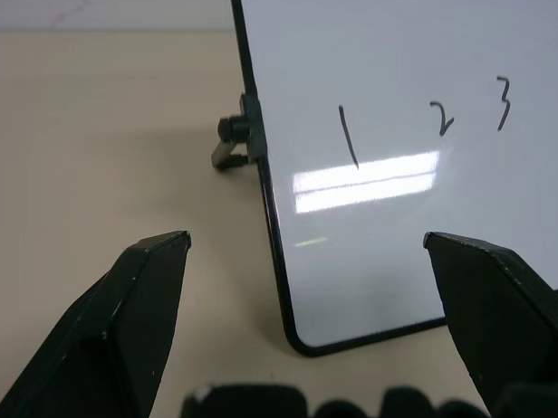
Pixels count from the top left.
[request] Tell me the distance from the camera to the spot at (331, 65). Use a full sentence.
[reply] The camera is separated from the spot at (331, 65) by 0.167 metres.
[request] Out of the spot at (490, 382) and the spot at (338, 384), which is closer in? Use a full sentence.
[reply] Of the two, the spot at (490, 382) and the spot at (338, 384), the one nearest the camera is the spot at (490, 382).
[request] Compared with the spot at (324, 316), is the spot at (119, 340) farther from the camera?
[reply] No
[request] Where along the depth axis is the spot at (314, 101), counting from the camera? Use a full sentence.
[reply] The camera is separated from the spot at (314, 101) by 0.162 metres.
[request] Depth to the spot at (312, 221), please. Use a full sentence.
[reply] From where the picture was taken, the spot at (312, 221) is about 0.153 metres away.
[request] Between the spot at (331, 65) and the spot at (119, 340), what's the distance? Use a full sentence.
[reply] The distance of the spot at (331, 65) from the spot at (119, 340) is about 0.148 metres.
